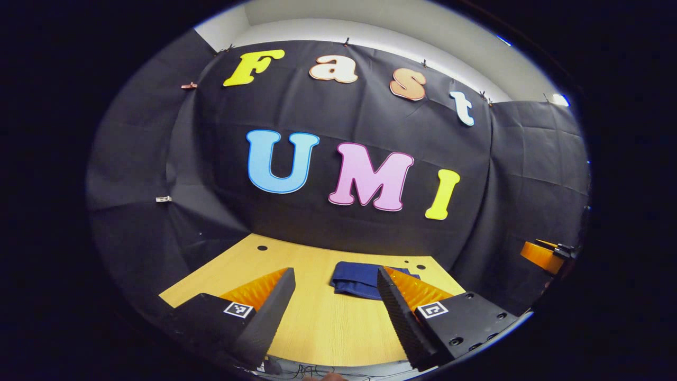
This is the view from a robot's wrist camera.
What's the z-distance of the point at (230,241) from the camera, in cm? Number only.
73.2
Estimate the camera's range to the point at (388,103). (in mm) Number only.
645
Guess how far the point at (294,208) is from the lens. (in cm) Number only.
74.9
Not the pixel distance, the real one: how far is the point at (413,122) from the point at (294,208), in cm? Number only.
71.3
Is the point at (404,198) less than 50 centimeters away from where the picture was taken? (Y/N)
N
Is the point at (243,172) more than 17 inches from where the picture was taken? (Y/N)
Y
